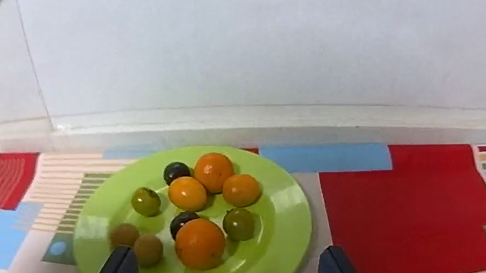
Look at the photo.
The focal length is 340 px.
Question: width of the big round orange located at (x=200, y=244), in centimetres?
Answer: Approximately 4.0 centimetres.

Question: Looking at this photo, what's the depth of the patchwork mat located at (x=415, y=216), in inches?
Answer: 11.8 inches, roughly.

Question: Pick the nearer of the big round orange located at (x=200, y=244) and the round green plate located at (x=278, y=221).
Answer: It's the big round orange.

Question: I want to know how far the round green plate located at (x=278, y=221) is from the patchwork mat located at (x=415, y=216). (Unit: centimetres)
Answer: Around 14.3 centimetres.

